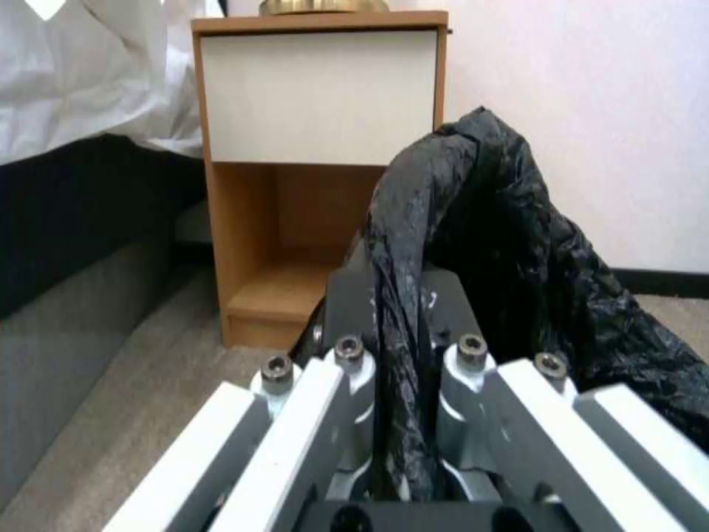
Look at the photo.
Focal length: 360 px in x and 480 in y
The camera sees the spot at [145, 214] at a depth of 23.7 in.
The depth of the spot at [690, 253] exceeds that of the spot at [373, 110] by 10.5 in.
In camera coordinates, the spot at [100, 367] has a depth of 24.3 in.
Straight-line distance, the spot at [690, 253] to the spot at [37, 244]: 47.5 in.
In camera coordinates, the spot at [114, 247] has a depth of 21.4 in.
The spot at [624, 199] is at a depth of 31.6 in.
